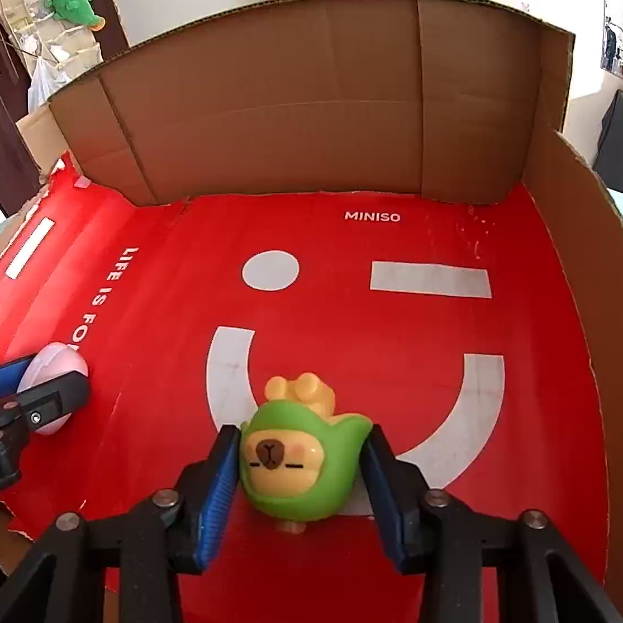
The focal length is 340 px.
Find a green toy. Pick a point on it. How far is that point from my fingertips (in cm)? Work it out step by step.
Where the fingertips would meet: pixel (302, 441), depth ~ 12.9 cm
Green toy: pixel (299, 457), depth ~ 9.3 cm
Ahead = object depth - fingertip depth = 9.3 - 12.9 = -3.6 cm
Right of the fingertips ~ -0.1 cm
Down from the fingertips ~ -0.6 cm
Distance = sqrt(ahead**2 + right**2 + down**2) = sqrt((-3.6)**2 + (-0.1)**2 + (-0.6)**2) = 3.7 cm
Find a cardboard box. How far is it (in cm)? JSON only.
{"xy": [442, 99], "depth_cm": 14.2}
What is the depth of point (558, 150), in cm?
11.2
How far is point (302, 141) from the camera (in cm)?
19.0
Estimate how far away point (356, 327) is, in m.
0.16
